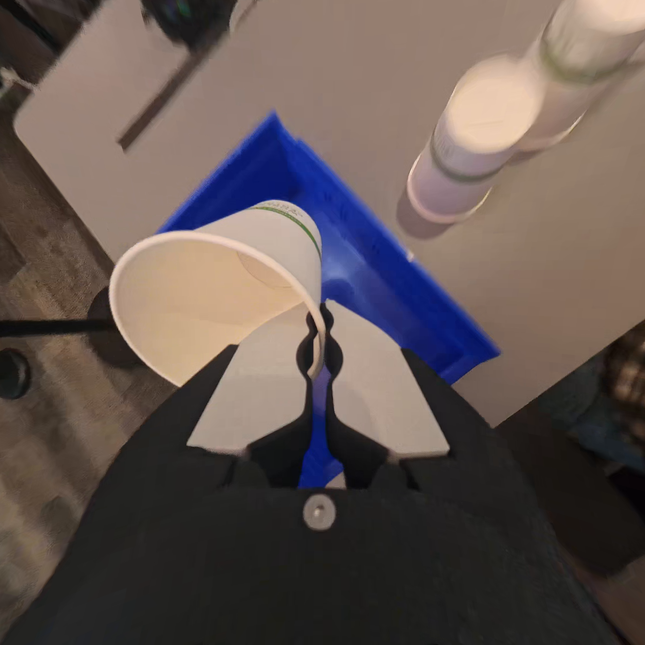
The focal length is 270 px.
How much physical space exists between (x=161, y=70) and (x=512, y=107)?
17.12 inches

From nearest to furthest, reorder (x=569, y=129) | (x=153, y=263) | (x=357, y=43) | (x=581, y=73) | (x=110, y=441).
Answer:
(x=153, y=263) < (x=581, y=73) < (x=569, y=129) < (x=357, y=43) < (x=110, y=441)

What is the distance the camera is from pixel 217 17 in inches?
14.04

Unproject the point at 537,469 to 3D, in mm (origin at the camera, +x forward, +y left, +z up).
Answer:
(343, -271, -184)

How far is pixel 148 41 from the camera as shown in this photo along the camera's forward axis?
1.227 feet

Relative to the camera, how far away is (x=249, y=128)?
0.352m

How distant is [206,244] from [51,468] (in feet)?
6.185

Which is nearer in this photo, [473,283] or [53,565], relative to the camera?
[473,283]

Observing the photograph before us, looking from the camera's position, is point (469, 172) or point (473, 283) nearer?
point (469, 172)

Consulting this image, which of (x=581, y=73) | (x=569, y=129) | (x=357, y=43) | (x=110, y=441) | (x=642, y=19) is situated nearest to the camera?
(x=642, y=19)

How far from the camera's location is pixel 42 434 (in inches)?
52.51

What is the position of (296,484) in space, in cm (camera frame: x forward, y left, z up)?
(25.3, 2.4, -15.0)

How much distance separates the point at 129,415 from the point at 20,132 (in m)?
1.186

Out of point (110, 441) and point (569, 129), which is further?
point (110, 441)

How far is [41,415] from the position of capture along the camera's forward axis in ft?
4.379

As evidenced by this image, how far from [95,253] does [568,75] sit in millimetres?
1628

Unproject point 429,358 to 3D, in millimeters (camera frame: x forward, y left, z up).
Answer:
(316, -124, -41)

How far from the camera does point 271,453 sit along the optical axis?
67 millimetres

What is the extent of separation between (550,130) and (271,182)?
29.2cm

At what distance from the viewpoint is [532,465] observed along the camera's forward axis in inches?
13.53

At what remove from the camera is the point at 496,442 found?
0.215ft

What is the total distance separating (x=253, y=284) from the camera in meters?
0.168

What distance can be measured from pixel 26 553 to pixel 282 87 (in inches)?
88.71
